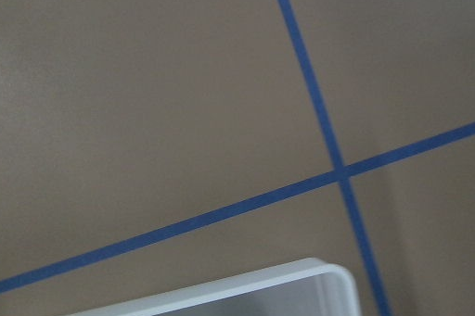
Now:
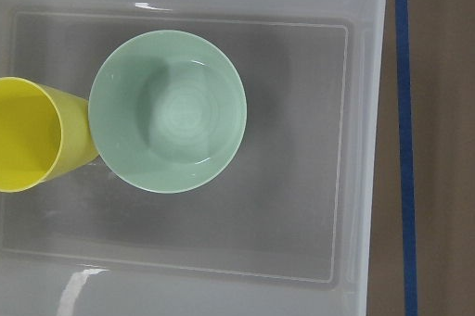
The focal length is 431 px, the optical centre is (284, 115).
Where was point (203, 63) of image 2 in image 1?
out of view
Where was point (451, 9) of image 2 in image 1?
[408, 220]
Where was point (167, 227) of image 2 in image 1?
out of view
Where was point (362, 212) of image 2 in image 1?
out of view
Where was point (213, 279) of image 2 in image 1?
out of view
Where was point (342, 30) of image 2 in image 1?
hidden
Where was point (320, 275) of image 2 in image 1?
out of view
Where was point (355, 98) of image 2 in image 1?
out of view
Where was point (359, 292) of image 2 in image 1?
out of view
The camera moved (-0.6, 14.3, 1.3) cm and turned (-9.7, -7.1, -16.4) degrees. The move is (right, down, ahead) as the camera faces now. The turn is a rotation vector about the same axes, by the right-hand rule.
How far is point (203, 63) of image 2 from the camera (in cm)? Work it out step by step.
Match in image 1: out of view, so can't triangulate
Estimated depth ≈ 35.3 cm
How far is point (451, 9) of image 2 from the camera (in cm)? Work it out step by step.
Match in image 1: (408, 220)
Lens distortion: small
Without the rotation = (408, 220) rotated by (9.7, 7.1, 16.4) degrees = (437, 187)
Shift in y = 187 − 9 = 178 px
Pixels from centre = 187 − 115 = 72 px
Depth = (focal length × move down − pixels from centre × move ahead) ÷ shift = (431 × 14.3 − 72 × 1.3) ÷ 178 = (6163.3 − 93.6) ÷ 178 = 6069.7 ÷ 178 = 34.1 cm
